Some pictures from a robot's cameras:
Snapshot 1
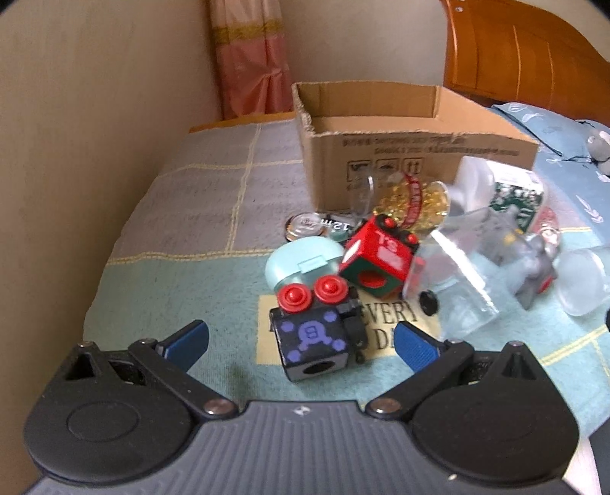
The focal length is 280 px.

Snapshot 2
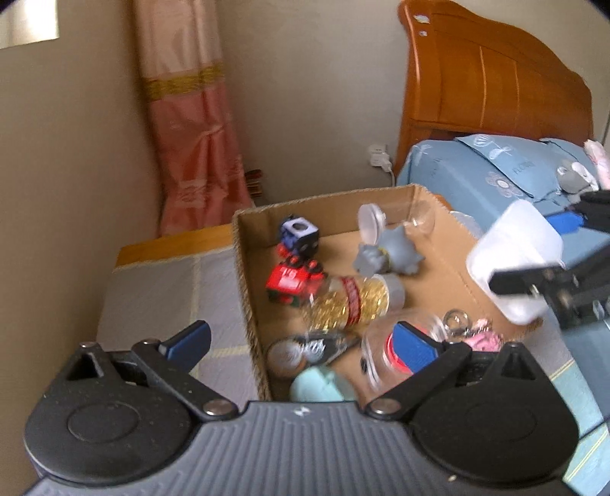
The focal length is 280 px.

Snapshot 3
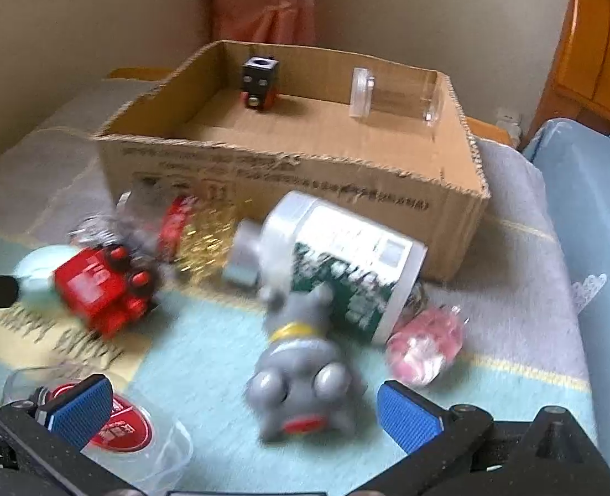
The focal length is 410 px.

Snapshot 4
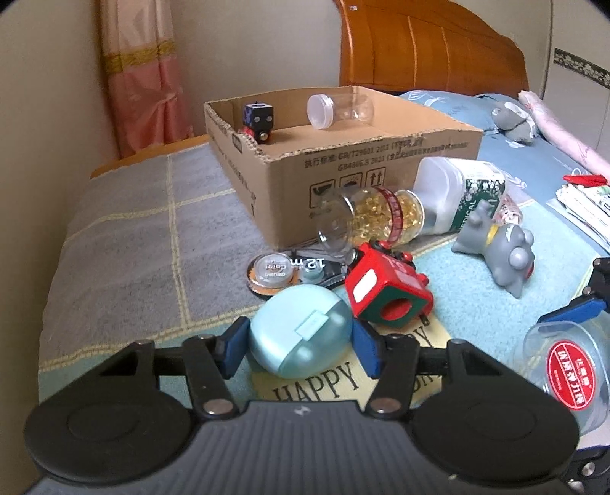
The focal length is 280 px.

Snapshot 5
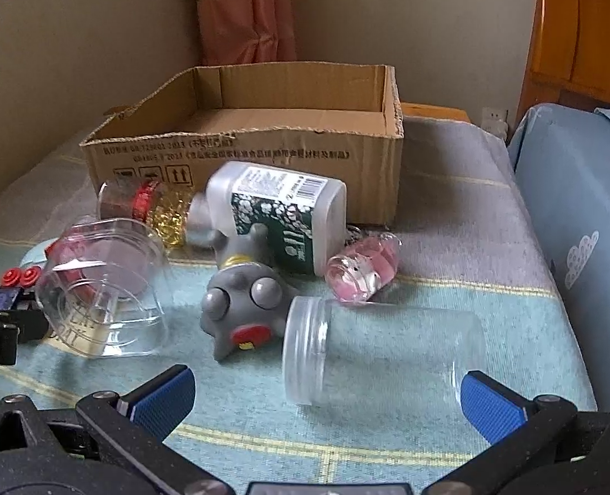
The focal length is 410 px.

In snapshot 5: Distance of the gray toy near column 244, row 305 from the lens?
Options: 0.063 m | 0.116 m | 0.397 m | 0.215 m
0.215 m

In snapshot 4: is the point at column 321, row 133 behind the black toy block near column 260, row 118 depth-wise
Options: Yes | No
Yes

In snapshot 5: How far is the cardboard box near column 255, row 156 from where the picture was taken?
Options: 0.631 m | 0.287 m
0.287 m

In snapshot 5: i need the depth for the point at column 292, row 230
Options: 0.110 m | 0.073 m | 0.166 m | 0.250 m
0.250 m

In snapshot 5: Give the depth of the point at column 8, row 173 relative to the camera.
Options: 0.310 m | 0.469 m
0.469 m

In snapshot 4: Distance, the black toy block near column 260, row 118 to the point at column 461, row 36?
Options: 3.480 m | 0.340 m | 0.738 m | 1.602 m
1.602 m

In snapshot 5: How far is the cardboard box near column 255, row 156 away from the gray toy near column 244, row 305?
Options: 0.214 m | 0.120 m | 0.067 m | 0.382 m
0.120 m

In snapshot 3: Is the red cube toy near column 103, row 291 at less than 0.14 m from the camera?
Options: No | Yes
No

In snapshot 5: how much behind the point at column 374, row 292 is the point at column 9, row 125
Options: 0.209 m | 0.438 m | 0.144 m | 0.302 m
0.209 m

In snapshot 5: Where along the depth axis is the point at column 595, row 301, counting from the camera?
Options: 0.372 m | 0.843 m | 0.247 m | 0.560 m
0.560 m

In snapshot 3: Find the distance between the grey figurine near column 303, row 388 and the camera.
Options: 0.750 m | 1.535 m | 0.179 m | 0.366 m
0.179 m

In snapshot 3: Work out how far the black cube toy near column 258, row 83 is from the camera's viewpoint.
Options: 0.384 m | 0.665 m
0.384 m

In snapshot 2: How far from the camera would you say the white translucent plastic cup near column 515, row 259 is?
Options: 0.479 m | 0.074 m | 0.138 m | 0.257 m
0.138 m

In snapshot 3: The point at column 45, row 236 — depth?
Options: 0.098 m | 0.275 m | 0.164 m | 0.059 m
0.275 m

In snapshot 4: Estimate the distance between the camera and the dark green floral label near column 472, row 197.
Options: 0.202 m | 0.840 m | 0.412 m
0.202 m

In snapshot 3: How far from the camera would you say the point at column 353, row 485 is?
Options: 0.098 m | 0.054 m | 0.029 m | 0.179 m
0.179 m

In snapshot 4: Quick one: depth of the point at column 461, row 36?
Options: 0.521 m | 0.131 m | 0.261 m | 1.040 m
1.040 m

